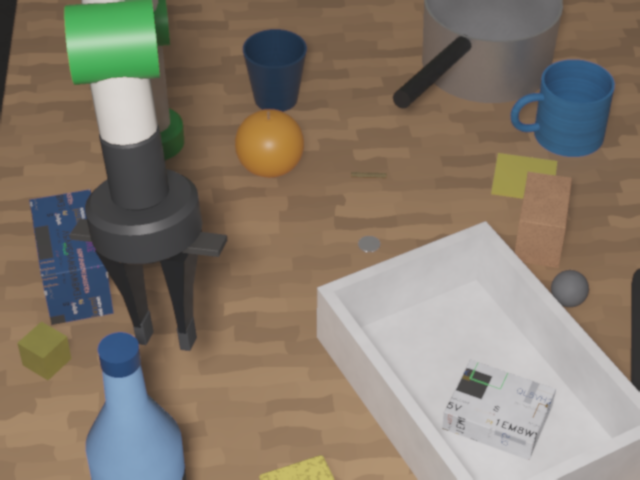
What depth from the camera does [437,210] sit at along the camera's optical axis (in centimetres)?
152.0

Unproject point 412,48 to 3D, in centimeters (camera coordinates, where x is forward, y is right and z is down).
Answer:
(173.4, 12.0, -24.8)

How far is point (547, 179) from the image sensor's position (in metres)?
1.465

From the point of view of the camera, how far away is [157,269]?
4.770 ft

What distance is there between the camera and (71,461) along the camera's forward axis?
127.5 cm

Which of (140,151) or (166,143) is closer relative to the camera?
(140,151)

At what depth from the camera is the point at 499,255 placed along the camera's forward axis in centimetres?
137.2

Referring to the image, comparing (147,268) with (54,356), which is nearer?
(54,356)

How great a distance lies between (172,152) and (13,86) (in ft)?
0.826

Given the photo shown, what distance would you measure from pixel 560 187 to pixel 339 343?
1.038 feet

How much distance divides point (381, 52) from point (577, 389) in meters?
0.591

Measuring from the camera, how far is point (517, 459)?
50.15 inches

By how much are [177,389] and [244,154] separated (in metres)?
0.312

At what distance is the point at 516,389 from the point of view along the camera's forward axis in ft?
4.260

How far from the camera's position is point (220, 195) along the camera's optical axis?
153.7 centimetres

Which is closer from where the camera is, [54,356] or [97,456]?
[97,456]

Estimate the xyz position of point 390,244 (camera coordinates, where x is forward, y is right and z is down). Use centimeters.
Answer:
(148.1, 7.8, 0.5)
